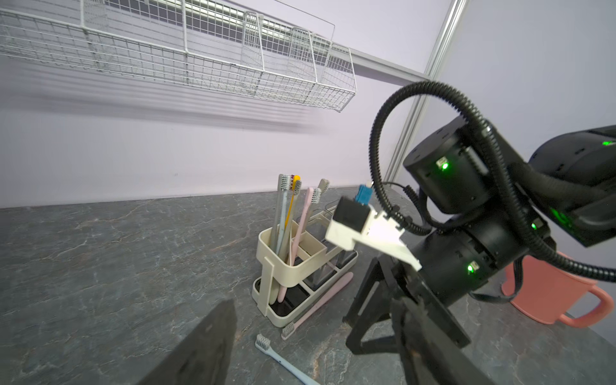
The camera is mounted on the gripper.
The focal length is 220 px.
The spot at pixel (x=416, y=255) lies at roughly 200 mm from the camera.
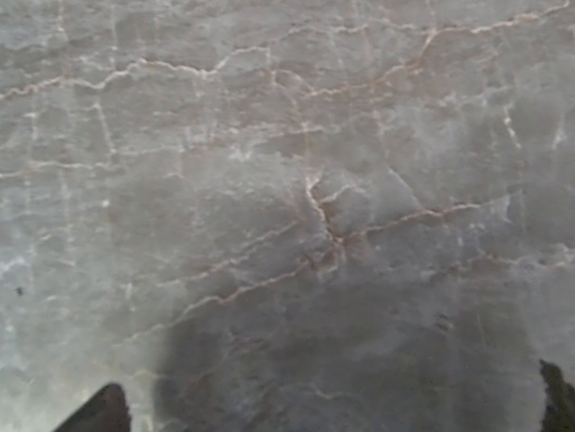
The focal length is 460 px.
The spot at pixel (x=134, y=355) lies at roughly 117 mm from the camera.
